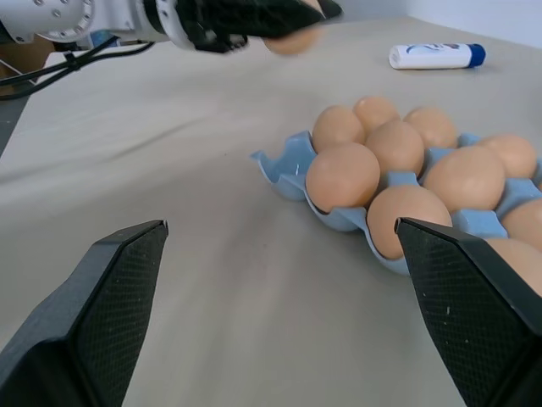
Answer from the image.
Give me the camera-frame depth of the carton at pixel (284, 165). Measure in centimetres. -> 25.6 cm
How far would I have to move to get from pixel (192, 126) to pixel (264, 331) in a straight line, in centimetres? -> 24.9 cm
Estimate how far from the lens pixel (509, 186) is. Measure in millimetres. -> 196 mm
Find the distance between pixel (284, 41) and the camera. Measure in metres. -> 0.220 m
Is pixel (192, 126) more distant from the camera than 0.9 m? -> no
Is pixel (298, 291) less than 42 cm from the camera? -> yes
